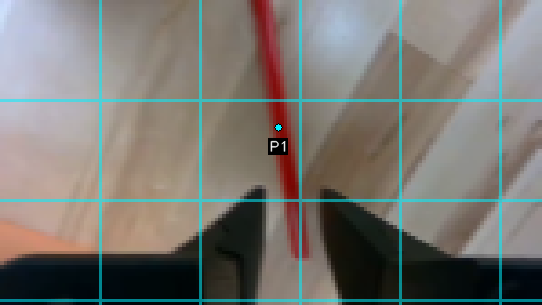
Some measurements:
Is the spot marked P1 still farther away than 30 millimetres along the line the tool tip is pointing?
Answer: nope
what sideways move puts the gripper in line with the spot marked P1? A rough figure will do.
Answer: 8 millimetres to the left
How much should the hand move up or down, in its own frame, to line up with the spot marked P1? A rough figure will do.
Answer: 27 millimetres up
